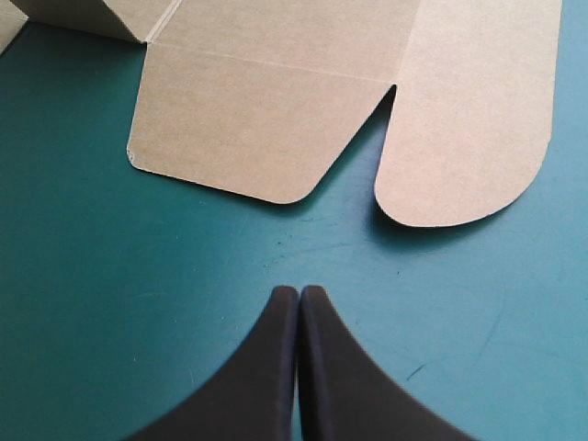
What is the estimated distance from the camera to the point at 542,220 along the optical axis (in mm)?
257

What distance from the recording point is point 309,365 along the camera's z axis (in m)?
0.087

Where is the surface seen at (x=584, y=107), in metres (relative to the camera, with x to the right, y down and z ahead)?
(0.187, -0.059, 0.293)

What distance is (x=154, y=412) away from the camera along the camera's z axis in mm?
220

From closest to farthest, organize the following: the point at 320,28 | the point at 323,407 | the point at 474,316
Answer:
the point at 323,407 → the point at 474,316 → the point at 320,28

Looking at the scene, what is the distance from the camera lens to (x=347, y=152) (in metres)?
0.286

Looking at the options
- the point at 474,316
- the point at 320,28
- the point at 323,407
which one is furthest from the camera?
the point at 320,28

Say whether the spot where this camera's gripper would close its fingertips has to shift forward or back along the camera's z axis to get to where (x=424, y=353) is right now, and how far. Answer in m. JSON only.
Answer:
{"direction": "forward", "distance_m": 0.105}

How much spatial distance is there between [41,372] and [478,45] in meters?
0.333

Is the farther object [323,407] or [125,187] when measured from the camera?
[125,187]

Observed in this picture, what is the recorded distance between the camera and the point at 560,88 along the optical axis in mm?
301

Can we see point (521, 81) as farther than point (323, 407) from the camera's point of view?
Yes

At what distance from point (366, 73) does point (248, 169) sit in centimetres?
10.8

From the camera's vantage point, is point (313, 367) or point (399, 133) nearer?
point (313, 367)

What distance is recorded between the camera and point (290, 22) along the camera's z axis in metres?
0.339

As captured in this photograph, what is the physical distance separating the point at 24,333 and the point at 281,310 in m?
0.201

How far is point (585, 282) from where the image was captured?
9.43 inches

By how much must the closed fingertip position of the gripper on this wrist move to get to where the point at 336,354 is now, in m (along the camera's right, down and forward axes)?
(0.007, -0.003, -0.037)

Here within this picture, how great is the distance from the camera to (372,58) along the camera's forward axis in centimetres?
32.0

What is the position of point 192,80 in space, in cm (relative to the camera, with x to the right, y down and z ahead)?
(-7.0, -8.3, 31.7)

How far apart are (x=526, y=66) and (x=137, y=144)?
0.260 metres

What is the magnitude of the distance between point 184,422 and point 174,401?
0.178 meters

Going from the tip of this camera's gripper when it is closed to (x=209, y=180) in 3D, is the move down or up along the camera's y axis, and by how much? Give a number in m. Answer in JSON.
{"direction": "up", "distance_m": 0.044}

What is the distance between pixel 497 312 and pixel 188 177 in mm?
189

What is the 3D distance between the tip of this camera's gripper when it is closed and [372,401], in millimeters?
53

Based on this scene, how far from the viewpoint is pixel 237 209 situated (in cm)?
27.0

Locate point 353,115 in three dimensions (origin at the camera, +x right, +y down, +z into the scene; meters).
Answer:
(0.039, -0.055, 0.296)
